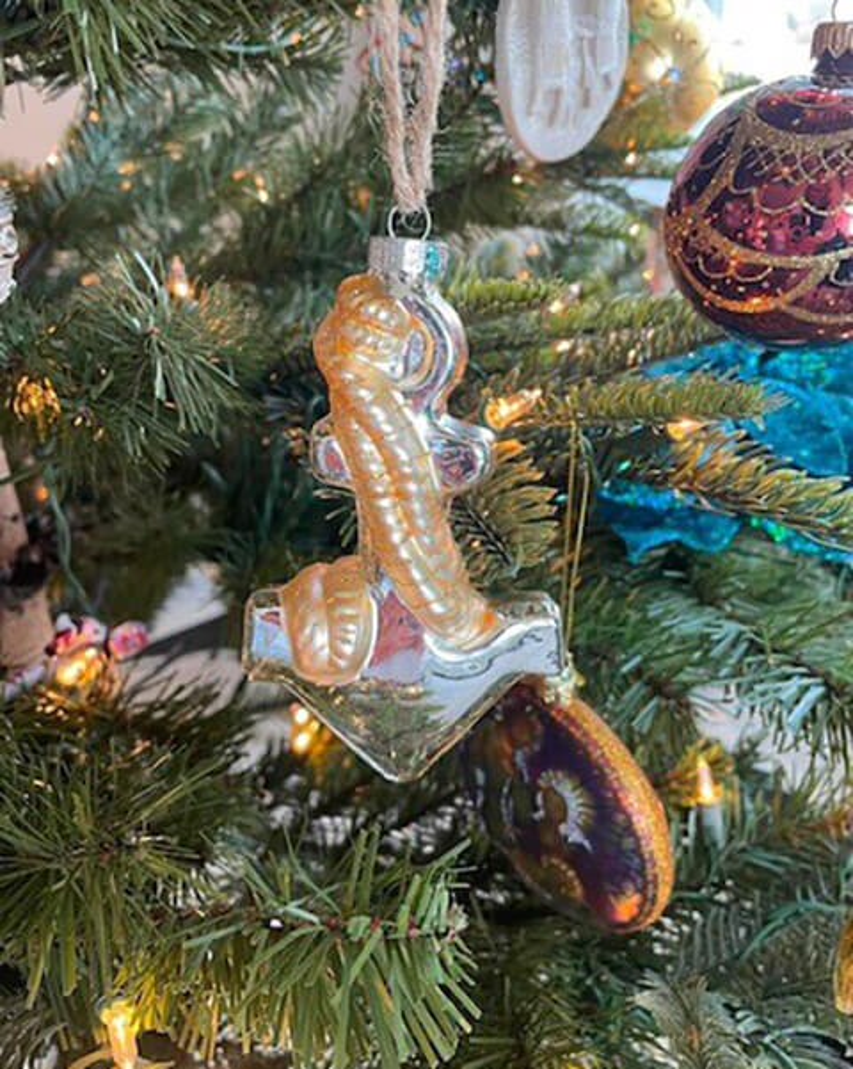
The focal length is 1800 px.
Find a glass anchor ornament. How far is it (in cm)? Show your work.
Location: (409, 559)
Edges: (393, 239), (398, 778)
Size in the image = sqrt((398 - 393)^2 + (778 - 239)^2) = 539 px
True size: about 11.3 cm
Distance from the camera = focal length * true size / size in the image = 1800 * 11.3 / 539 = 37.7 cm
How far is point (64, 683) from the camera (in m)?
0.480
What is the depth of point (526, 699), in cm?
46.4
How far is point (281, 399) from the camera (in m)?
0.506
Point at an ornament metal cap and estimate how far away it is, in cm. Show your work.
Location: (407, 260)
Edges: (368, 255), (446, 265)
Size in the image = sqrt((446 - 368)^2 + (265 - 255)^2) = 79 px
True size: about 1.6 cm
Distance from the camera = focal length * true size / size in the image = 1800 * 1.6 / 79 = 36.5 cm
